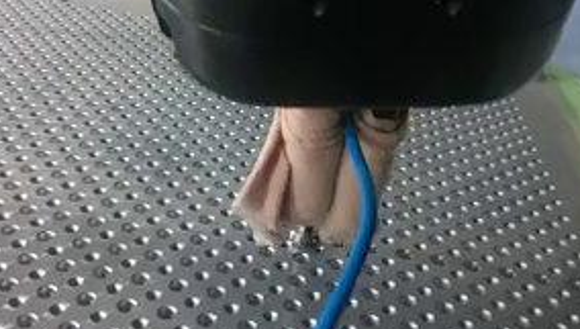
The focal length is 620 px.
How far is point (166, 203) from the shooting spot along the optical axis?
38.9 centimetres

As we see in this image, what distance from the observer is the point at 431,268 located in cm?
35.9

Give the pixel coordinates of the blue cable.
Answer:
(348, 278)

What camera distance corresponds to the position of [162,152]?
1.435 ft

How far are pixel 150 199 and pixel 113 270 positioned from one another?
67 millimetres

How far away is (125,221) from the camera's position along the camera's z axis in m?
0.364

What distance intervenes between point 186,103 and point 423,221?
0.217 meters

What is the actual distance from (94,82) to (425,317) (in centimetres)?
33.3

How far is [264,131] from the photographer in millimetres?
475

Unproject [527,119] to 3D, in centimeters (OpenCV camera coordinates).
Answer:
(21.2, -4.0, 55.3)

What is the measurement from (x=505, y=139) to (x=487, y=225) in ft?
0.443

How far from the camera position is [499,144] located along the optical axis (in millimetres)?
504

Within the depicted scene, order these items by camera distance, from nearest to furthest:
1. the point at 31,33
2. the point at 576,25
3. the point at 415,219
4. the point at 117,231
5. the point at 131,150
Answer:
the point at 117,231, the point at 415,219, the point at 131,150, the point at 31,33, the point at 576,25

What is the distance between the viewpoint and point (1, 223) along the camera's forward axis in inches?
13.78

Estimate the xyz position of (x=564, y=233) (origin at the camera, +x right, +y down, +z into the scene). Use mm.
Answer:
(180, 45, 406)

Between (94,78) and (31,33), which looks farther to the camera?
(31,33)

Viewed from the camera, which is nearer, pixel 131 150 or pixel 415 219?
pixel 415 219

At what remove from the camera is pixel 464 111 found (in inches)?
21.56
